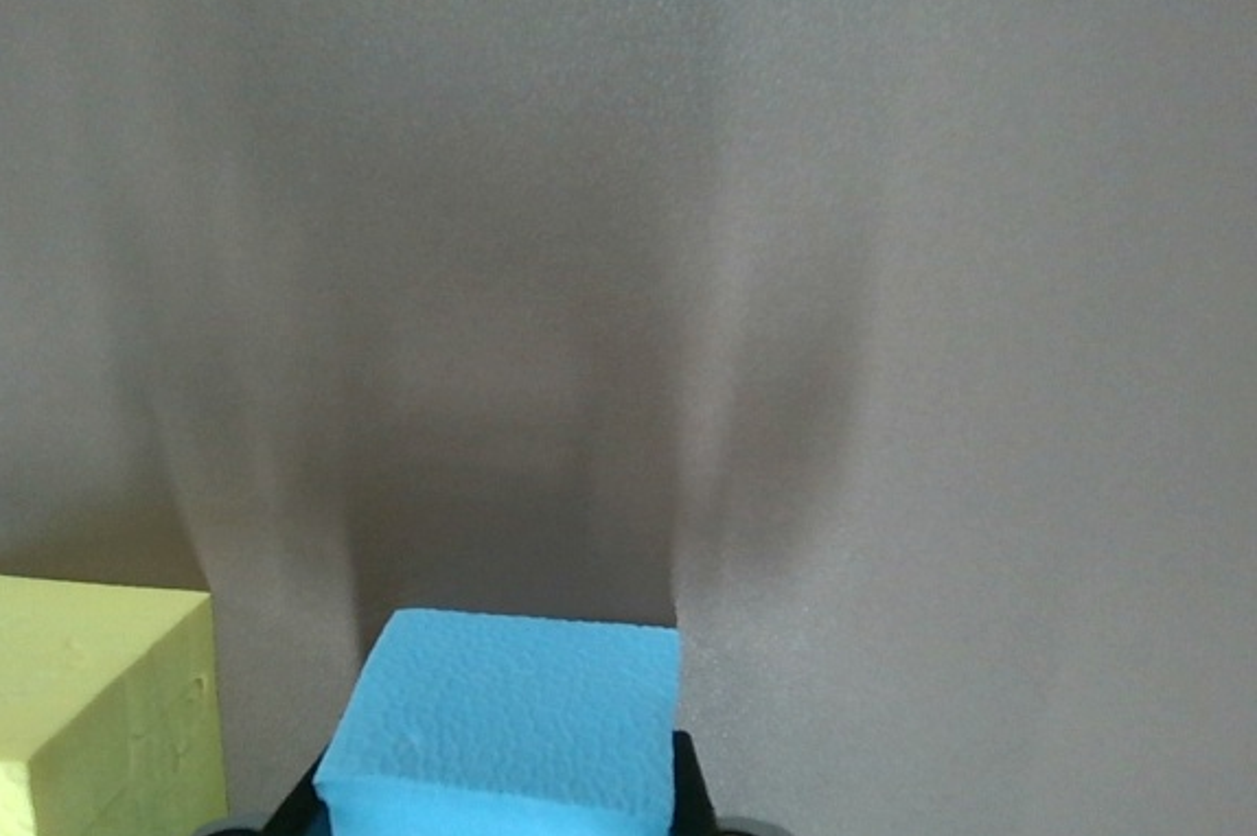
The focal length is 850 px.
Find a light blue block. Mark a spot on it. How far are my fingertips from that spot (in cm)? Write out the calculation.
Where the fingertips would meet: pixel (509, 804), depth ≈ 16.4 cm
Light blue block: pixel (496, 775), depth ≈ 12.5 cm
Ahead = object depth − fingertip depth = 12.5 − 16.4 = -3.9 cm
Right of the fingertips ≈ 0.0 cm
Down from the fingertips ≈ -1.9 cm
Distance = √(ahead² + right² + down²) = √((-3.9)² + 0.0² + (-1.9)²) = 4.3 cm
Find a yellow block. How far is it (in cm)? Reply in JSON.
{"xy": [38, 714], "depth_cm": 13.5}
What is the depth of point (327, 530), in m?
0.17
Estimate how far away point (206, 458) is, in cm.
17.2
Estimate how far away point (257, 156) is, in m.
0.15
